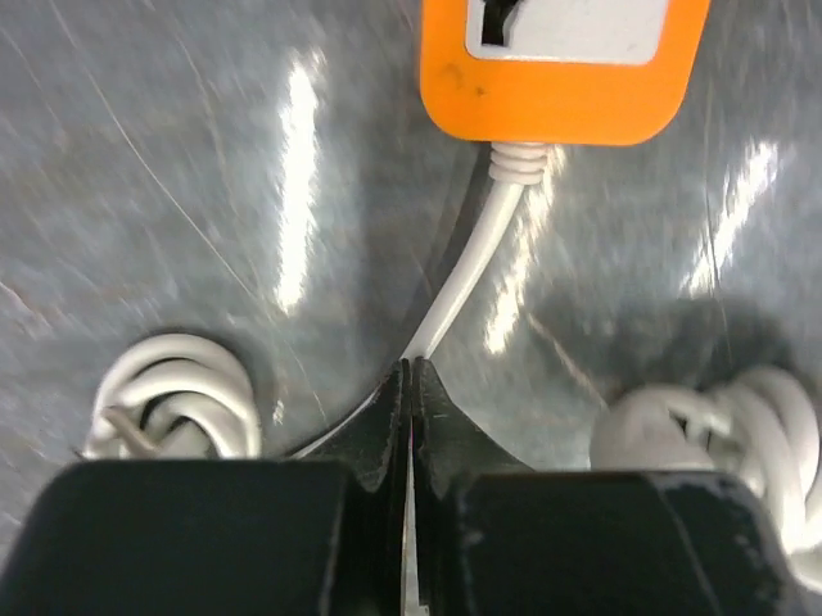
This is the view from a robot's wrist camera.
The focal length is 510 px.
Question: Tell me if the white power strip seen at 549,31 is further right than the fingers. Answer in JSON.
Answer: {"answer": true}

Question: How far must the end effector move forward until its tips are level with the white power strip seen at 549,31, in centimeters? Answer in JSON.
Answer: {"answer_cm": 0.8}

